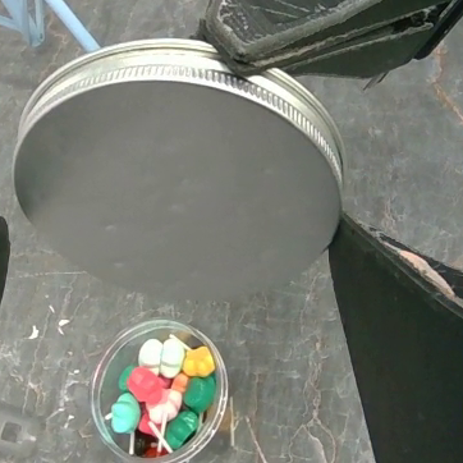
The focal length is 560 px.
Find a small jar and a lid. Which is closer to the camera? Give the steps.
Small jar: at (140, 331), depth: about 37.1 cm
Lid: at (178, 155), depth: about 12.4 cm
Compare the depths: 12.4 < 37.1
Closer: lid
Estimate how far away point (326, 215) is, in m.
0.13
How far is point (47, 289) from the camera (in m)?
0.46
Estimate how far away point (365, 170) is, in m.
0.44
